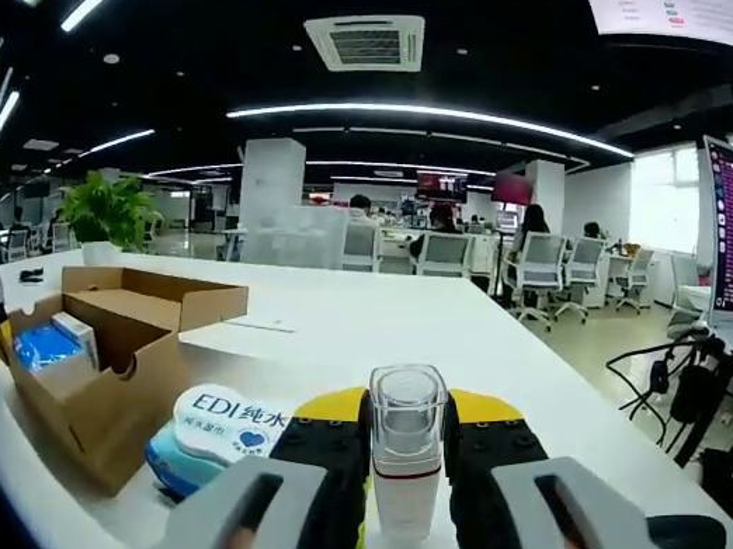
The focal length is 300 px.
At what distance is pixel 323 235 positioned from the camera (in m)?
1.174

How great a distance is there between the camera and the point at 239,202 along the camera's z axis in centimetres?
477.8

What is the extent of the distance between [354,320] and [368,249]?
6.414 ft

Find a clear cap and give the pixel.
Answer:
(409, 450)

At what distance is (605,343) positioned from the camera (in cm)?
201.6

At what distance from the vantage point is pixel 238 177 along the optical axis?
4617 millimetres

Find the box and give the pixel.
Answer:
(114,336)

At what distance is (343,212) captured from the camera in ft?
3.849

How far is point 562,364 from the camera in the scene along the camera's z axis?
0.377m

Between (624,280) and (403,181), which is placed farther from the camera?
(403,181)

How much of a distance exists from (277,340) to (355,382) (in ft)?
0.568

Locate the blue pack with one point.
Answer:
(45, 344)

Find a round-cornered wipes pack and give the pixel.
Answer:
[223,427]

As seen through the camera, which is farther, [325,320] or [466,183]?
[466,183]

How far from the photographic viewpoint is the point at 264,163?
475.3 cm

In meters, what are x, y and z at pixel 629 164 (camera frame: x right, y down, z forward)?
(4.215, -1.731, 3.106)

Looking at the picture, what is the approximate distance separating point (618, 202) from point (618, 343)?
2894mm

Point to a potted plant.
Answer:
[106,214]

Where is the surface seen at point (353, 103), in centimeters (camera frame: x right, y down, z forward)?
(-21.2, -215.4, 329.4)

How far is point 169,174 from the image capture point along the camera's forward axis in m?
4.150

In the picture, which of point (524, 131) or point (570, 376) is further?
point (524, 131)

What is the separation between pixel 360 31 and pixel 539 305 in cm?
322.7
